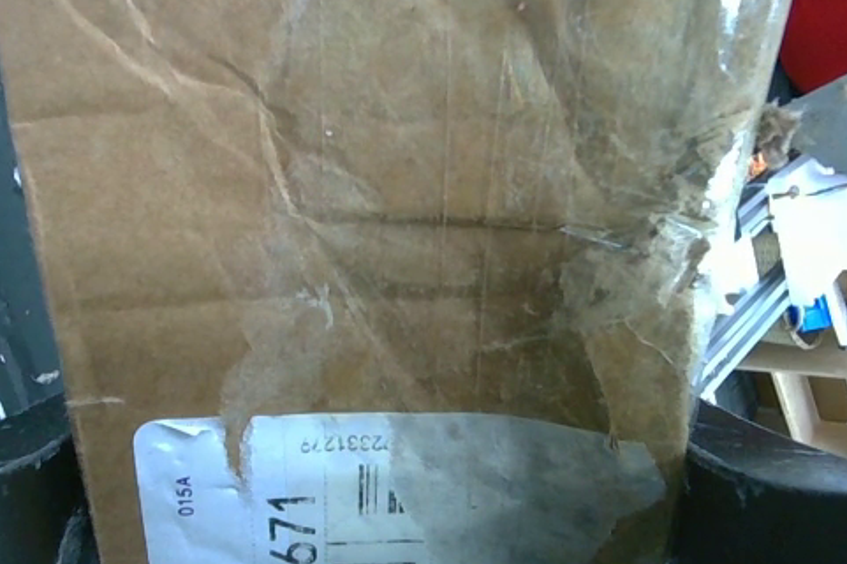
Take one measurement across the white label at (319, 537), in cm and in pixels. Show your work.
Actual size: about 5.4 cm
Endpoints: (147, 537), (606, 537)
Size in the image = 606 - 147 = 459 px
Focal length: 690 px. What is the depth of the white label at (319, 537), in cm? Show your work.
Distance from the camera = focal length * actual size / size in the image = 690 * 5.4 / 459 = 8.1 cm
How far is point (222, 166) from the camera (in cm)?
6.5
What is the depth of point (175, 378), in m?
0.07
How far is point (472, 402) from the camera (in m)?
0.07
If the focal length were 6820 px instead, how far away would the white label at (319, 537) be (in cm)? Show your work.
Distance from the camera = focal length * actual size / size in the image = 6820 * 5.4 / 459 = 80.2 cm
